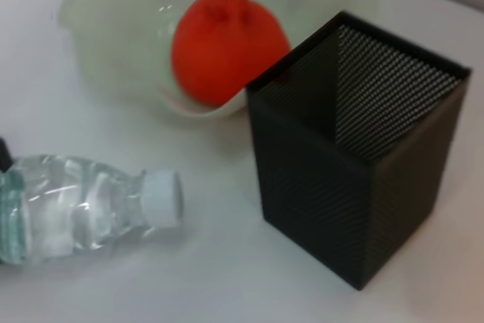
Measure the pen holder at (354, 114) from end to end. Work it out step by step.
Actual span ≈ 12.4 cm
Edge pixels: (296, 242), (391, 35)
Span in pixels = √((391 − 296)² + (242 − 35)²) = 228 px
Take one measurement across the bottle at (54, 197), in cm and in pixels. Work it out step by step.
Actual span ≈ 5.6 cm
Edge pixels: (51, 155), (59, 257)
Span in pixels = √((59 − 51)² + (257 − 155)²) = 102 px
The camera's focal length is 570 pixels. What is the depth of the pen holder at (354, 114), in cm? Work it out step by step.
Distance from the camera = focal length × actual span / span in pixels = 570 × 12.4 / 228 = 31.0 cm
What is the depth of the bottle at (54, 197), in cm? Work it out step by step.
Distance from the camera = focal length × actual span / span in pixels = 570 × 5.6 / 102 = 31.3 cm
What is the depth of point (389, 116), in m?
0.307
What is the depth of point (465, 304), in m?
0.298
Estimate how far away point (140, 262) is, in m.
0.334
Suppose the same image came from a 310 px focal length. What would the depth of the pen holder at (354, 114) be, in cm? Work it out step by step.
Distance from the camera = focal length × actual span / span in pixels = 310 × 12.4 / 228 = 16.9 cm
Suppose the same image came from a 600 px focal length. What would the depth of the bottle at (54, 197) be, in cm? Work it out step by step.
Distance from the camera = focal length × actual span / span in pixels = 600 × 5.6 / 102 = 32.9 cm
